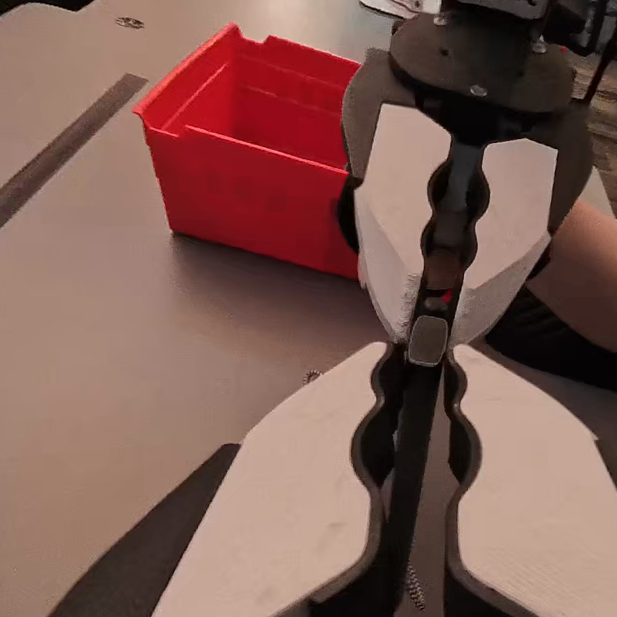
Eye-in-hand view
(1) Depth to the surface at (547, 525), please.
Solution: 6.8 centimeters
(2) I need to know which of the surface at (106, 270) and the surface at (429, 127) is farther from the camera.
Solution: the surface at (106, 270)
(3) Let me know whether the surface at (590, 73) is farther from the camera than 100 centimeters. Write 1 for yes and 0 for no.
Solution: 1
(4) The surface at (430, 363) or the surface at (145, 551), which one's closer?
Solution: the surface at (145, 551)
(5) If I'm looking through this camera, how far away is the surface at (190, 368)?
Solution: 39.5 centimeters
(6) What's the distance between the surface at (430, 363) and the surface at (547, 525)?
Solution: 6.1 centimeters
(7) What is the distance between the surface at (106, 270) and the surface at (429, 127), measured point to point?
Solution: 32.7 centimeters
